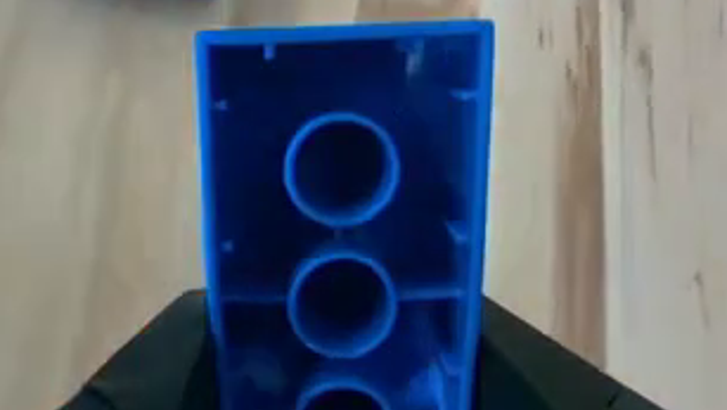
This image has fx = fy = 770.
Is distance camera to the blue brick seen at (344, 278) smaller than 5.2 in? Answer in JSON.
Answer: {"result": true}
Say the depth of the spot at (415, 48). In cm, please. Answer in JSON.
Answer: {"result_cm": 9.2}
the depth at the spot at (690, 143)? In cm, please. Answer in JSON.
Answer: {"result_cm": 27.6}
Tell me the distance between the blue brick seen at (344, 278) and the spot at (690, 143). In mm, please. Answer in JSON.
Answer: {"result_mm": 212}
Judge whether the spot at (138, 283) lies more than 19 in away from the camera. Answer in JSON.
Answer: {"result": false}
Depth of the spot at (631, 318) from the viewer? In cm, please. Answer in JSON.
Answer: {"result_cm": 25.0}
